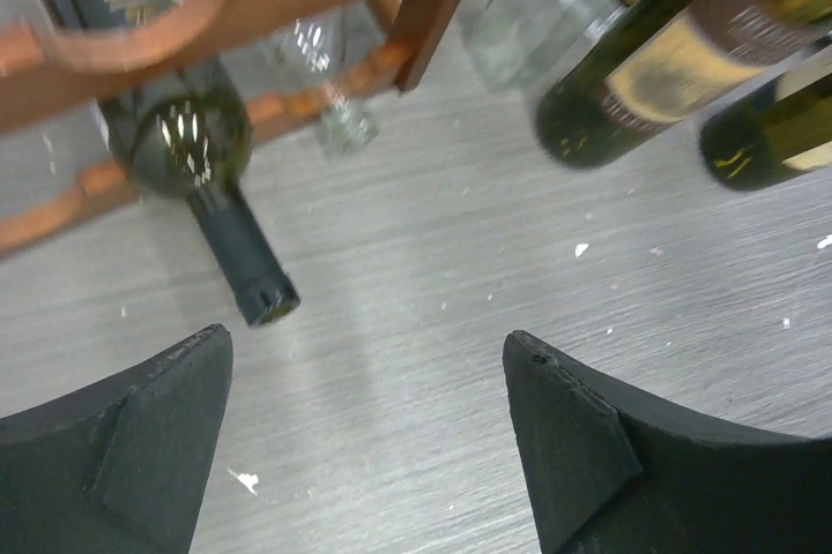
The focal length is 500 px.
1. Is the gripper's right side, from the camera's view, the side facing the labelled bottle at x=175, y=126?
no
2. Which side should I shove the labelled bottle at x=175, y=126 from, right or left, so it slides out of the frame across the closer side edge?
right
